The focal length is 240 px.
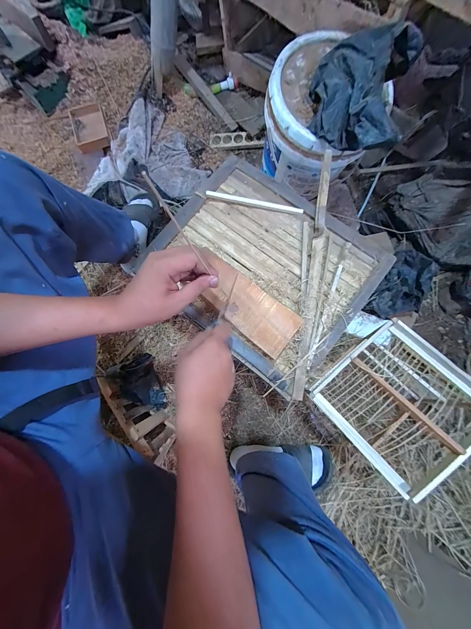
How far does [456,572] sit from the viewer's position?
511 millimetres

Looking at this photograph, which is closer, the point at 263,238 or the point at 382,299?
the point at 263,238

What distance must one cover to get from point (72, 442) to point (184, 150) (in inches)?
38.46

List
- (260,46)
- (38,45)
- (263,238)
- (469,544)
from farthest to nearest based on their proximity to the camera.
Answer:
(260,46), (38,45), (469,544), (263,238)

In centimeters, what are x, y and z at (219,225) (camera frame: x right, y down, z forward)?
(-3.2, -18.4, 50.3)

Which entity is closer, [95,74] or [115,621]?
[115,621]

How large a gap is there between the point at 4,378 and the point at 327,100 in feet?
2.577

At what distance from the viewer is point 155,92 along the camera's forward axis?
0.908m

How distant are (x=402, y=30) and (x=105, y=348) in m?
1.005

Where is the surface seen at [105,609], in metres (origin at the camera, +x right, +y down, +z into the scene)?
(-0.143, 0.324, 0.265)

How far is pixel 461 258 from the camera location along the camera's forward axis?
2.561 feet

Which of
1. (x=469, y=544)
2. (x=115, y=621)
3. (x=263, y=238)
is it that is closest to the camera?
(x=115, y=621)

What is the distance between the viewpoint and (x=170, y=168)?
883 millimetres

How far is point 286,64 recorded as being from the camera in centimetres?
58.5

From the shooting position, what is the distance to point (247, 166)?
0.518m

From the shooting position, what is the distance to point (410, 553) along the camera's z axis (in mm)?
560

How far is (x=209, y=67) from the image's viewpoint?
1.059m

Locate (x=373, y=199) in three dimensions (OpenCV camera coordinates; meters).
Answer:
(0.533, -0.445, 0.932)

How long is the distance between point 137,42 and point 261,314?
53.39 inches

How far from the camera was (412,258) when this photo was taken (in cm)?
74.3

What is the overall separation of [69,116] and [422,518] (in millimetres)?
1642

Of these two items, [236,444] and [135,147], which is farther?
[135,147]

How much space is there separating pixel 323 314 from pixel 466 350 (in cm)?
71.4
